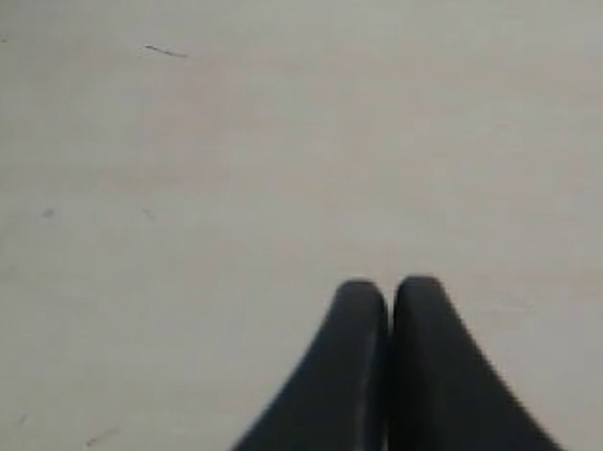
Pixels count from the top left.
the spot at (x=325, y=265) depth (from camera): 36.6 centimetres.
farther from viewpoint the spot at (x=198, y=208) vs the spot at (x=127, y=91): The spot at (x=127, y=91).
the spot at (x=143, y=356) distance to camera: 34.0 centimetres.
distance from the spot at (x=143, y=356) to the spot at (x=127, y=91): 15.7 centimetres.
camera range to the spot at (x=83, y=334): 34.7 centimetres.
measured depth of the spot at (x=214, y=356): 33.8 centimetres.
